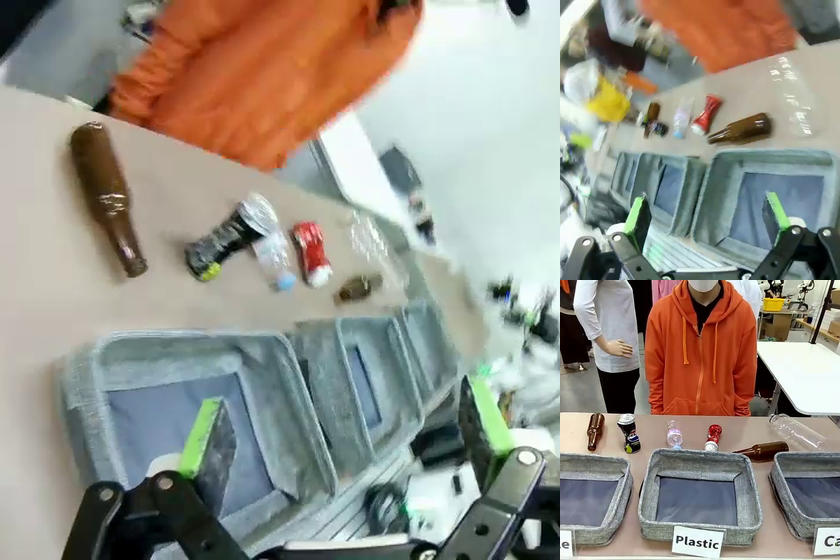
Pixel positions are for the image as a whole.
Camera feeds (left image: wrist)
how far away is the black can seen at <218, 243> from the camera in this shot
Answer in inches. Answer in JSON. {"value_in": 20.1}
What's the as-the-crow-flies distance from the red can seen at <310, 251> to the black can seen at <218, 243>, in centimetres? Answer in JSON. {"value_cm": 29.5}
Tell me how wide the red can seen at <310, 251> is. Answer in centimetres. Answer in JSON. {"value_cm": 5.4}
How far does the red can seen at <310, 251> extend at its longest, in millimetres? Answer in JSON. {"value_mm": 131}
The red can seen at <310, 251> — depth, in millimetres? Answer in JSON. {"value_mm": 788}
